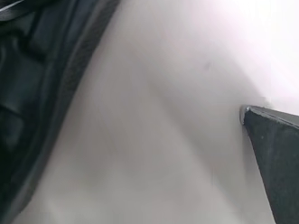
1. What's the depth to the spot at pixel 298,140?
3.2 in or so.
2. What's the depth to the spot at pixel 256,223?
4.3 in or so.
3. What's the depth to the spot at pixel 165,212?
4.4 in or so.
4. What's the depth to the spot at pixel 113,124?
4.4 in or so.
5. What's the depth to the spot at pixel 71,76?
3.6 in or so.
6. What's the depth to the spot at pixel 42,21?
3.5 in or so.
